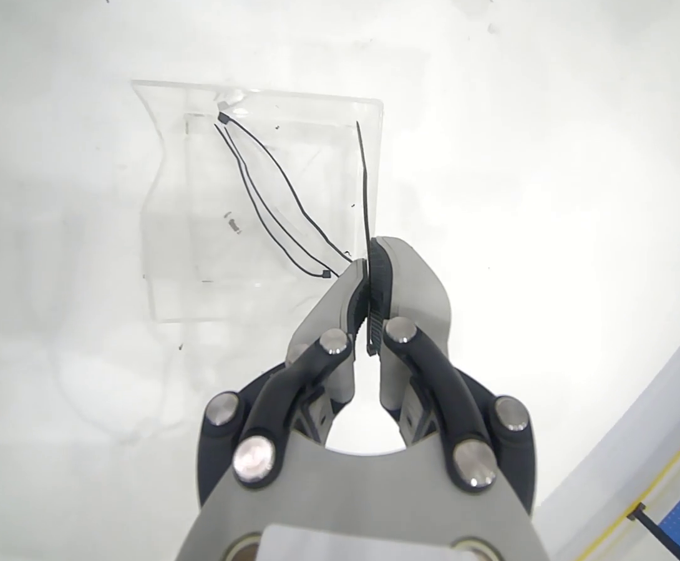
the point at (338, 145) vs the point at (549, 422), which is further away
the point at (549, 422)

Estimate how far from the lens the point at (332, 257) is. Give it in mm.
about 170 millimeters

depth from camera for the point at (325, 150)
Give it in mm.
about 151 millimeters

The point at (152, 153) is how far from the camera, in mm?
about 137 millimeters

